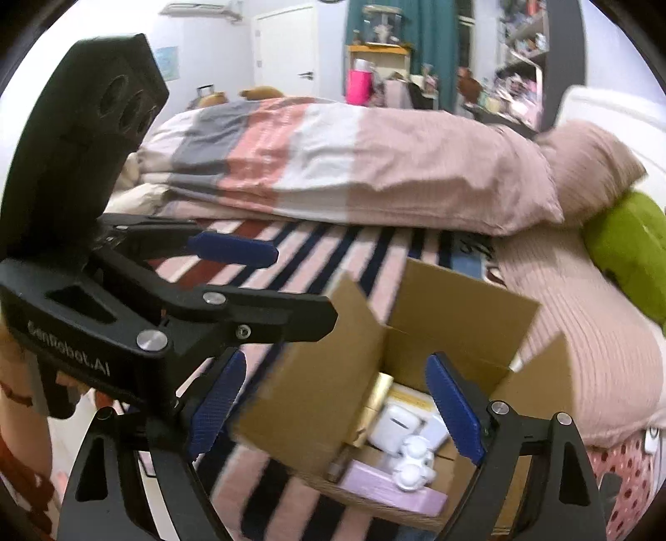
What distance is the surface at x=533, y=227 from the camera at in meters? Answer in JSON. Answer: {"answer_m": 0.415}
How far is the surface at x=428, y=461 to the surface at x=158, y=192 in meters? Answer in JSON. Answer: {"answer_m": 0.805}
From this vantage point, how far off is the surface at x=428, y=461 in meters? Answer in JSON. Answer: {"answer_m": 0.193}
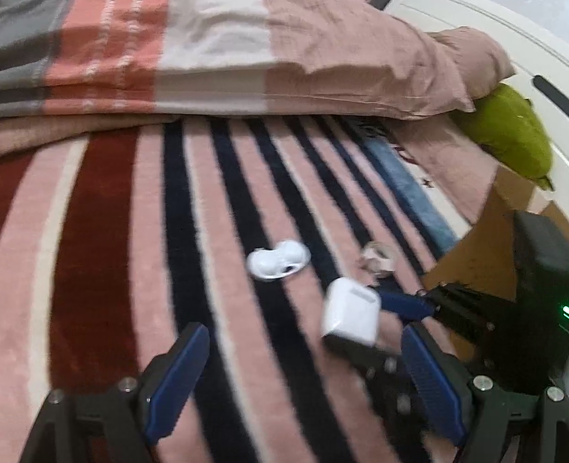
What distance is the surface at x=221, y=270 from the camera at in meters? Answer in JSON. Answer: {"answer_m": 0.241}
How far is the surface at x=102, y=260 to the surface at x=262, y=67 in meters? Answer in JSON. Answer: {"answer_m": 0.319}
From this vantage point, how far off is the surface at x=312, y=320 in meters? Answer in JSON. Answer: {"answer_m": 0.238}
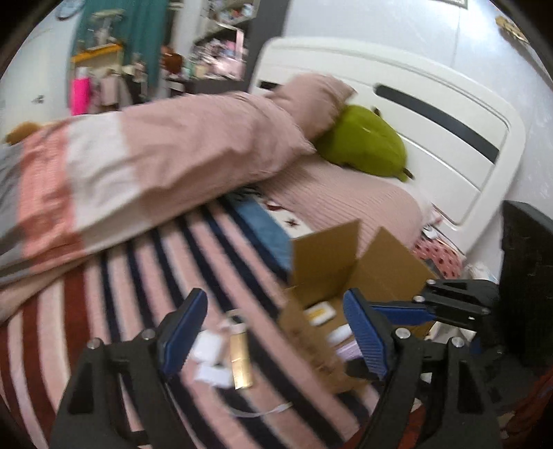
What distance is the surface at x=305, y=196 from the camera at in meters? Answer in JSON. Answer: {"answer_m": 0.536}
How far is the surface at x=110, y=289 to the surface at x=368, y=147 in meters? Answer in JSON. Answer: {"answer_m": 0.750}
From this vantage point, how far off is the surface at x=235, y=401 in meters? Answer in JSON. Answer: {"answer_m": 0.226}
